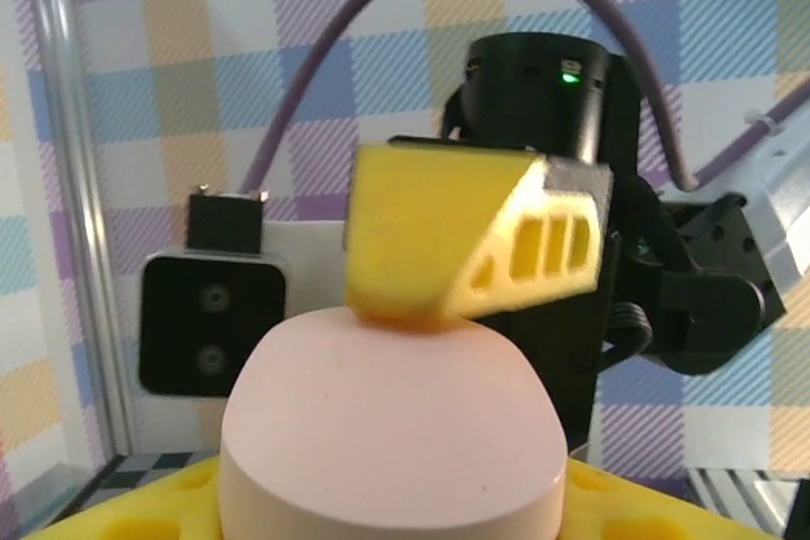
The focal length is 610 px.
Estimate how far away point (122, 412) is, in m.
0.83
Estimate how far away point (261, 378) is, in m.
0.07
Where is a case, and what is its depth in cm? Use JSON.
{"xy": [394, 432], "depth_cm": 6.3}
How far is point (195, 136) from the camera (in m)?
0.76
